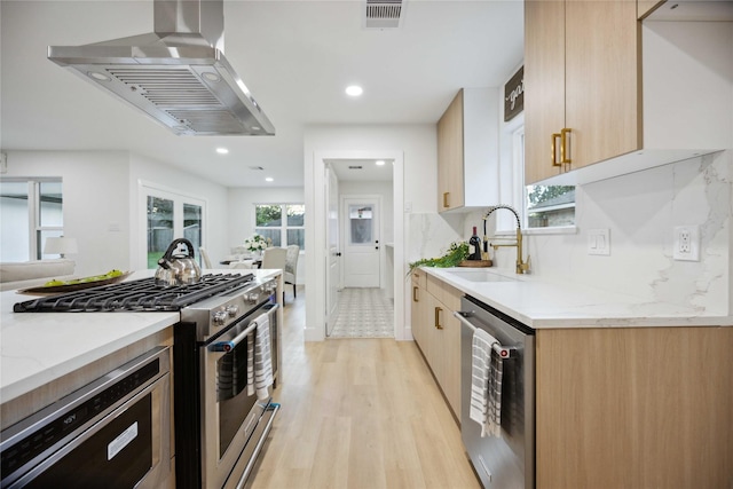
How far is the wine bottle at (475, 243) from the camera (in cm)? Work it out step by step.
Endpoints: (474, 226), (474, 260)
Actual size ≈ 29.6 cm
Size in pixels = 260 - 226 = 34 px
Focal length ≈ 330 px
Distance from the camera = focal length * actual size / size in pixels = 330 * 29.6 / 34 = 287.3 cm
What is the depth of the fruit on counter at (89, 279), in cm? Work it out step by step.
Endpoints: (43, 286), (124, 272)
Actual size ≈ 39.2 cm
Size in pixels = sqrt((124 - 43)^2 + (286 - 272)^2) = 82 px
Distance from the camera = focal length * actual size / size in pixels = 330 * 39.2 / 82 = 157.8 cm
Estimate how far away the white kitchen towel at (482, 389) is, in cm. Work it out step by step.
Endpoints: (483, 330), (482, 437)
Actual size ≈ 38.3 cm
Size in pixels = sqrt((483 - 482)^2 + (437 - 330)^2) = 107 px
Distance from the camera = focal length * actual size / size in pixels = 330 * 38.3 / 107 = 118.1 cm
